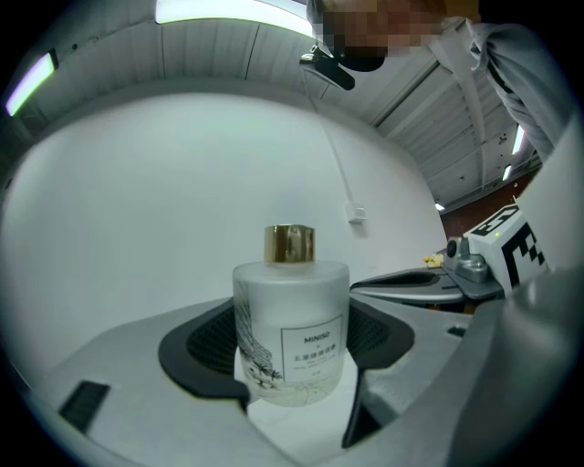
- What's the depth of the small bottle located at <292, 328> in this frame? Give it in cm. Use a full sentence.
- In this image, the depth of the small bottle located at <292, 328> is roughly 5.5cm.
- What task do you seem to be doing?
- Gripping or handling a bottle
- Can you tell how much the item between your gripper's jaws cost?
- No, the photo doesn't show its price.
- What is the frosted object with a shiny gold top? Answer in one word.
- Bottle
